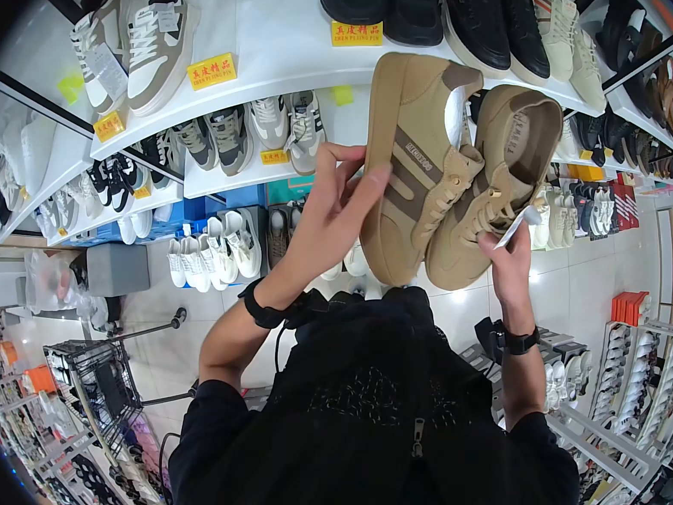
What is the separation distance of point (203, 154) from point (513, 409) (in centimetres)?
94.5

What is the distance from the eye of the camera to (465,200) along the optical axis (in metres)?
0.248

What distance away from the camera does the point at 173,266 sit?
1.176m

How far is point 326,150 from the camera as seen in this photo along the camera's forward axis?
9.33 inches

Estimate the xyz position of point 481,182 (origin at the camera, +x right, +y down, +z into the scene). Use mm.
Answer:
(141, -70, 226)

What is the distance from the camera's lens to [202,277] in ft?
3.597

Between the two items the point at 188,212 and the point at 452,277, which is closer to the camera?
the point at 452,277

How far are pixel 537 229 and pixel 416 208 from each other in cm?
107.4

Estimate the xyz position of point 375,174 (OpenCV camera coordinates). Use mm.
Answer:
(33, -68, 219)

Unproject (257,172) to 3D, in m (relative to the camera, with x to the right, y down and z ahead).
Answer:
(-0.227, -0.227, 0.704)

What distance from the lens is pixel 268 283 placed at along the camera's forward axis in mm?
266

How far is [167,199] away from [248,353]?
68.5 cm

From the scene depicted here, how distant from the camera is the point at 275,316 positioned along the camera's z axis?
0.987 feet

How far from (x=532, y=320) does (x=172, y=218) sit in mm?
1338

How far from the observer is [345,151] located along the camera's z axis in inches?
9.49

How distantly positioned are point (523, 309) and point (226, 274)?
977 millimetres

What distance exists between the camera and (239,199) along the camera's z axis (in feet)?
3.467

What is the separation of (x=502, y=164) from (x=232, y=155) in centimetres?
66.4

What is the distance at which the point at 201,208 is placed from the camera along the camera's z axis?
125.9 cm
